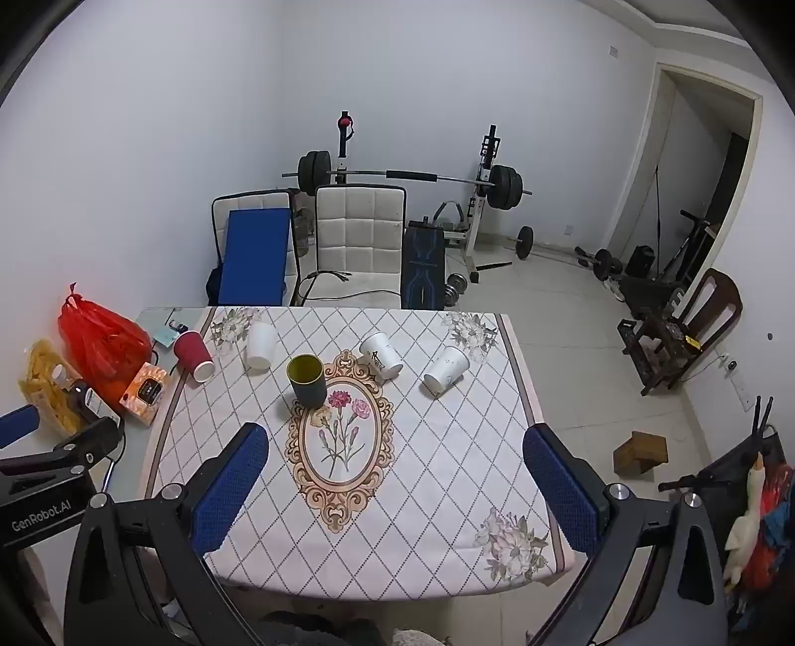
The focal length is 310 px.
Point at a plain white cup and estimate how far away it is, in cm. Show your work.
Pixel: (376, 348)
Edge pixels: (369, 337), (395, 376)
Size in pixels = √((395 - 369)² + (376 - 337)²) = 47 px
Real size ≈ 10.7 cm
Depth = focal length × real size / size in pixels = 310 × 10.7 / 47 = 70.6 cm
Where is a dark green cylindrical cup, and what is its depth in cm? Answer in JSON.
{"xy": [304, 371], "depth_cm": 60.8}
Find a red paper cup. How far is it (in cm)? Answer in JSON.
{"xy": [194, 357], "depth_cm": 61.6}
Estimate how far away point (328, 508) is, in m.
0.493
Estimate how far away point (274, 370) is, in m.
0.695
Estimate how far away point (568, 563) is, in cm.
40.4
